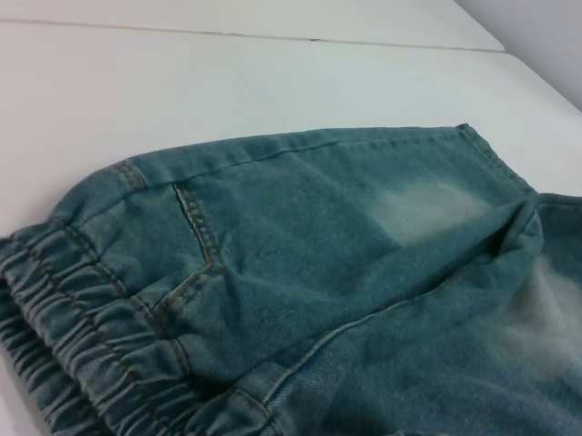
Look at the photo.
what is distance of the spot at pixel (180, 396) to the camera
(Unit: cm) 23.0
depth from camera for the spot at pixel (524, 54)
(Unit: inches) 36.3
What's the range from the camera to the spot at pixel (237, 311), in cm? 26.4
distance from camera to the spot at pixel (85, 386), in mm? 218
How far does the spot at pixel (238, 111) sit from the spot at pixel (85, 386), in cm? 25.1
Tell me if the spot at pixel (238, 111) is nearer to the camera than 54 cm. yes
